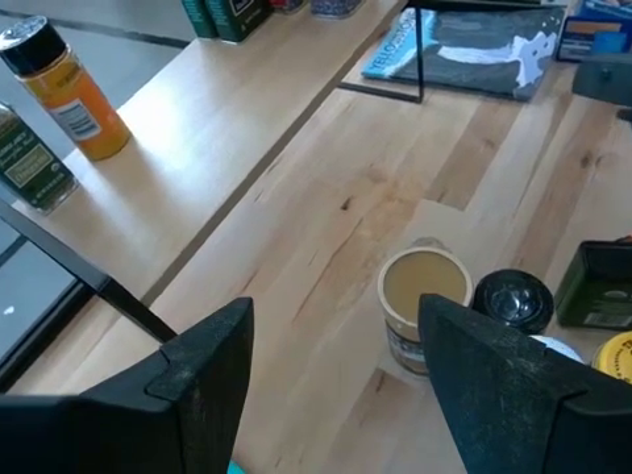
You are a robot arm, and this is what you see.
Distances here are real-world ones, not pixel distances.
The distance from the spot at x=103, y=84 to the spot at x=32, y=100 is 460 millimetres.
The distance from the camera to the spot at x=510, y=52 is 539 millimetres.
In this photo, of the spot at x=103, y=84 and the spot at x=116, y=358, the more distant one is the spot at x=103, y=84.
Looking through the camera, the spot at x=336, y=369 is about 368 millimetres away.
The camera is separated from the spot at x=490, y=423 by 75 millimetres.
